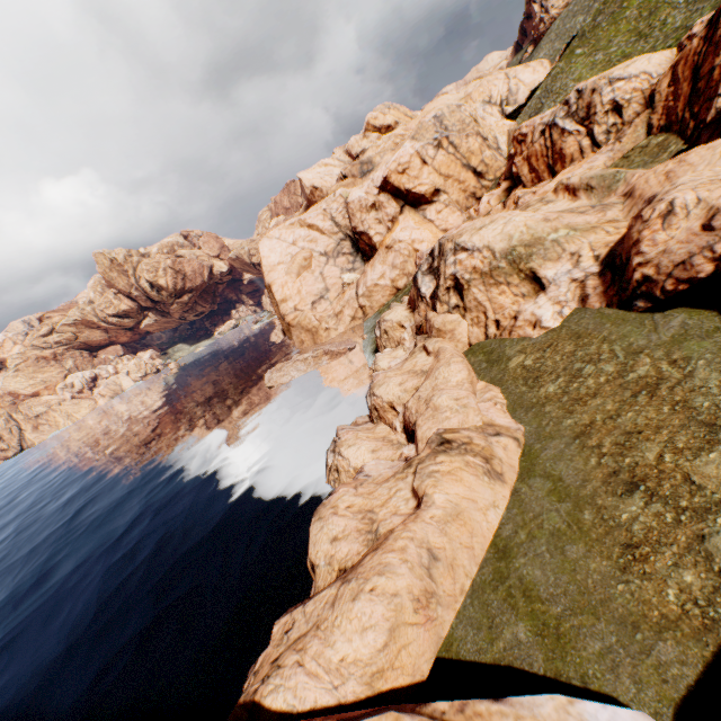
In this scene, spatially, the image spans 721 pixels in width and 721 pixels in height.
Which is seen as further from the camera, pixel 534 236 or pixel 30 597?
pixel 30 597

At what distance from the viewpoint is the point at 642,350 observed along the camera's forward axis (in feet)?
50.0

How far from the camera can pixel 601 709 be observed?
7.32 meters

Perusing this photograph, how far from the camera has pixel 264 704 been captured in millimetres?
8312

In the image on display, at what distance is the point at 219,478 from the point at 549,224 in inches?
1273

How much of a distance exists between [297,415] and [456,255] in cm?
2111

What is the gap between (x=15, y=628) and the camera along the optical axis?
84.3ft

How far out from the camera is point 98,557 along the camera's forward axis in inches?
1151

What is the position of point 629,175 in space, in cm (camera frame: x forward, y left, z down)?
(2728, -2033, -1402)

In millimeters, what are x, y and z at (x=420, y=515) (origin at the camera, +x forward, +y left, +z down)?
(11750, -1964, 5049)

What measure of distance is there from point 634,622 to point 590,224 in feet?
70.2

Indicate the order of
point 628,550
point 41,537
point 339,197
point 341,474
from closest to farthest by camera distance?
point 628,550 → point 341,474 → point 41,537 → point 339,197

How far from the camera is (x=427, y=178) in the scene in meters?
56.6

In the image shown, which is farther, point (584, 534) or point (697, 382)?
point (697, 382)

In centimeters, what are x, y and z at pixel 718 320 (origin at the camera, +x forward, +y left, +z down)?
(1394, -1383, -155)

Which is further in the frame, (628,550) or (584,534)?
(584,534)

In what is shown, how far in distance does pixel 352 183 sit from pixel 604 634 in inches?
2819

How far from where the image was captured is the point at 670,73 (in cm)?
3072

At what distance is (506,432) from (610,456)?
13.5 feet

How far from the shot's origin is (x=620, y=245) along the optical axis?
62.3ft

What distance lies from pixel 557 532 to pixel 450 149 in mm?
59932

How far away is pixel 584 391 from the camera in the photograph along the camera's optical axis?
15.8 m

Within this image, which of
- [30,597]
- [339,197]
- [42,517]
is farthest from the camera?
[339,197]
